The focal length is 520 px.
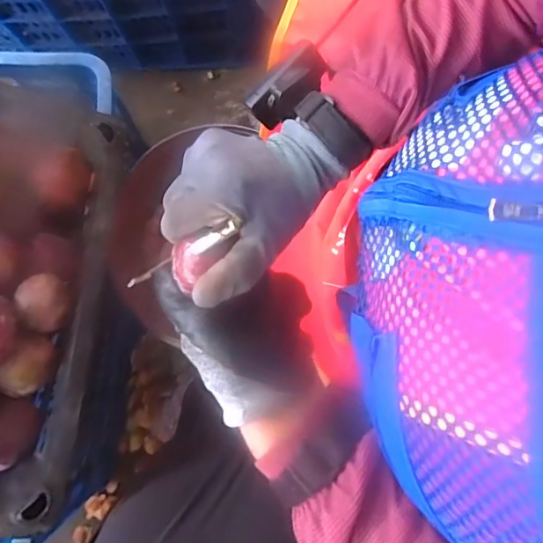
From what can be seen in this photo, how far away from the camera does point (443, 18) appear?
0.322 meters

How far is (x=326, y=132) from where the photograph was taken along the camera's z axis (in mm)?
348

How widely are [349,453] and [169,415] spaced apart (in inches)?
19.15

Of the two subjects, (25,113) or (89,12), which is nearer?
(25,113)

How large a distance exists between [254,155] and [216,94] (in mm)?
631

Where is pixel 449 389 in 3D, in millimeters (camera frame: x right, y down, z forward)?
(78, 48, 253)

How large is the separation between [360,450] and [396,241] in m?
0.133

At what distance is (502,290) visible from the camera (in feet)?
0.760

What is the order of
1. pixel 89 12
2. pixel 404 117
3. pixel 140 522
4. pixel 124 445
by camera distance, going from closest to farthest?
pixel 404 117 < pixel 140 522 < pixel 89 12 < pixel 124 445

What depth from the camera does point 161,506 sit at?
432 mm

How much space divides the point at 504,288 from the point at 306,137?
0.172m

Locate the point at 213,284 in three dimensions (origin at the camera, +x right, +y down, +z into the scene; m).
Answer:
(-0.036, 0.004, 0.325)

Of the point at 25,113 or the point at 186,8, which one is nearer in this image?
the point at 25,113

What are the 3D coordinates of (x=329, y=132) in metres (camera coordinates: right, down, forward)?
(0.039, -0.098, 0.348)

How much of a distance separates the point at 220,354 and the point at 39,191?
0.266 m

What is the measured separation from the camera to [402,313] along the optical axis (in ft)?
0.923

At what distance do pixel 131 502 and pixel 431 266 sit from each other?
0.308 m

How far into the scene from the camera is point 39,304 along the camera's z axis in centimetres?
46.4

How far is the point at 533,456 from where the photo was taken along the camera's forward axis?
0.224 meters

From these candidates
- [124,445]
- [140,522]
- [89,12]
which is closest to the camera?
[140,522]

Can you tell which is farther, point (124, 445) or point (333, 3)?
point (124, 445)

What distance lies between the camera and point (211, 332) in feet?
1.151

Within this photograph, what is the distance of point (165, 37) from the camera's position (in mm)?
778
